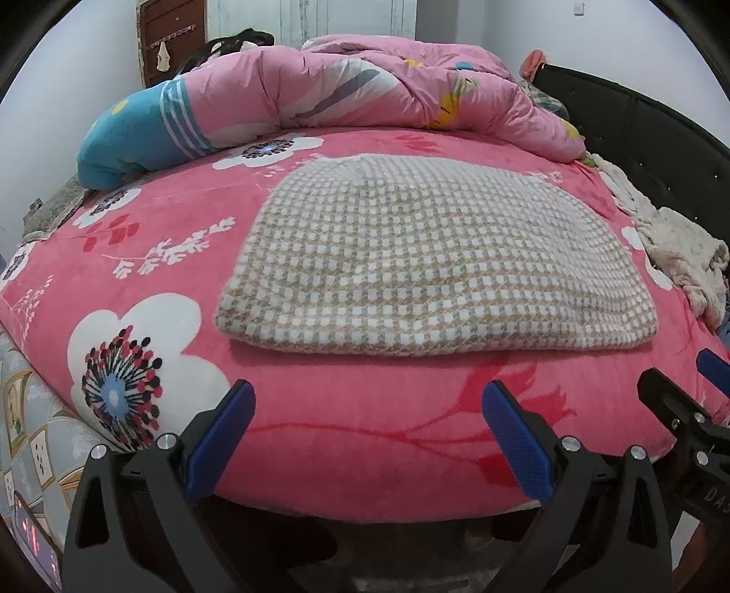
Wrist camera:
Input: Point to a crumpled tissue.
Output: This image doesn't seem to have a crumpled tissue in it.
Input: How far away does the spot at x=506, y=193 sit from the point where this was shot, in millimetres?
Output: Roughly 266 millimetres from the viewpoint.
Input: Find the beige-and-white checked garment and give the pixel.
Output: x=429, y=259
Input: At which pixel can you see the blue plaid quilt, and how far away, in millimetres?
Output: This image doesn't seem to have a blue plaid quilt in it.
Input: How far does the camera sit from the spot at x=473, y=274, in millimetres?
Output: Around 211 millimetres.
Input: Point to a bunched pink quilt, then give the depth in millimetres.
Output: x=365, y=91, 546 millimetres
